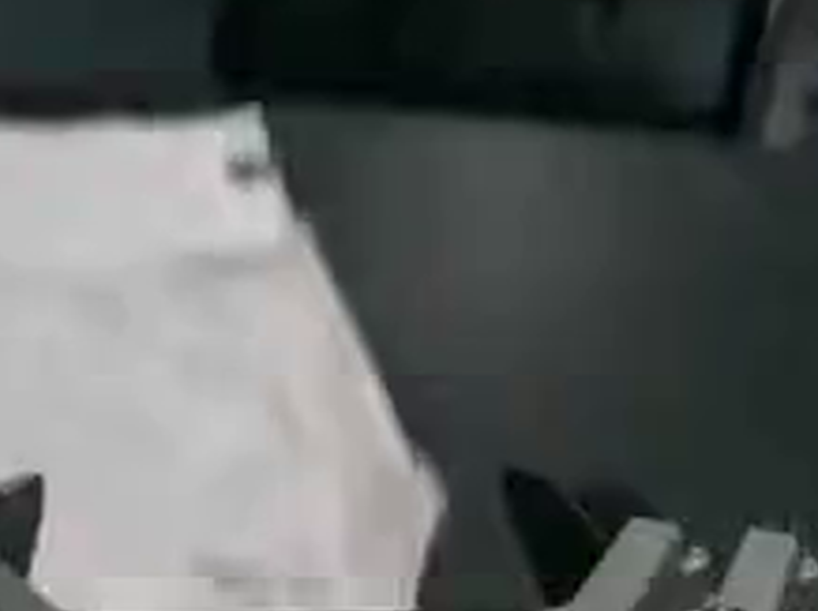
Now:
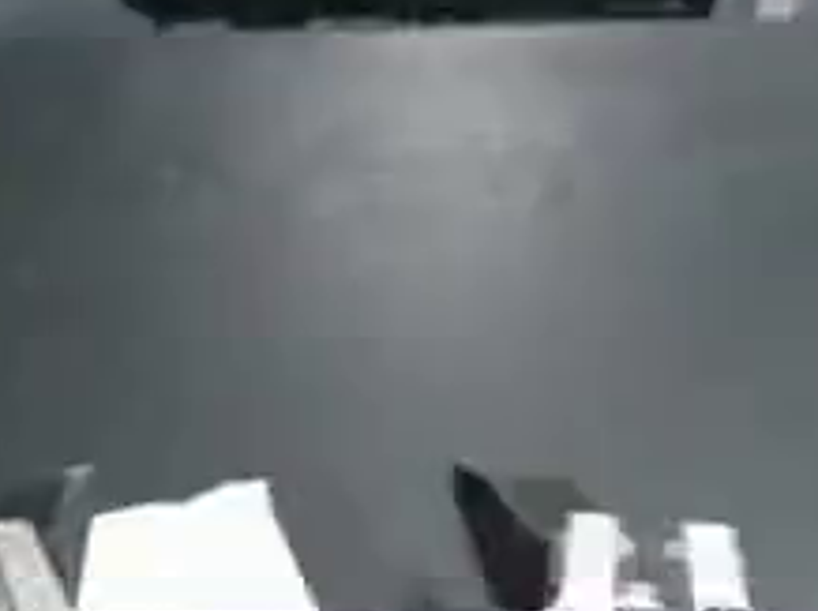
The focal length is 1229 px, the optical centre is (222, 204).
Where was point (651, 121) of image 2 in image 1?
[586, 190]
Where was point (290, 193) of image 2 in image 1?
[365, 205]
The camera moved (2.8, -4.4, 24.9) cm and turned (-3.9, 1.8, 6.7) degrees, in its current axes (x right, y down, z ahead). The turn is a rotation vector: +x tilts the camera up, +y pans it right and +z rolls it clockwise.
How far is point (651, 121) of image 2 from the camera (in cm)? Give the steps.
Match in image 1: (586, 190)
Lens distortion: small
Without the rotation = (586, 190) rotated by (3.9, -1.8, -6.7) degrees = (537, 67)
Parallax in x = 537 − 651 = -114 px
Pixels from centre = 537 − 222 = 315 px
Depth = (focal length × move right − pixels from centre × move ahead) ÷ parallax = (1229 × 2.8 − 315 × 24.9) ÷ (-114) = (3441.2 − 7843.5) ÷ (-114) = -4402.3 ÷ (-114) = 38.6 cm
